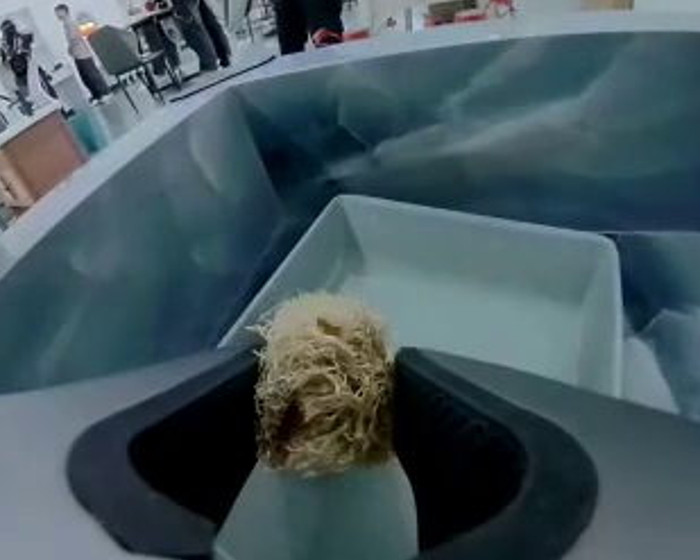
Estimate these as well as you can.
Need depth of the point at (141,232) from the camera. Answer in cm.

Maybe 14.7 cm.

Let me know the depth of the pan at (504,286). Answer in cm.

About 18.1 cm from the camera.

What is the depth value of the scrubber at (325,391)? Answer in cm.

Its depth is about 9.6 cm.

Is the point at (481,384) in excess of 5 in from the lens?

No.

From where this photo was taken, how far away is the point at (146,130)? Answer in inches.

About 6.2 in from the camera.

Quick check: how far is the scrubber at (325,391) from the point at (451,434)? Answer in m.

I'd say 0.035 m.

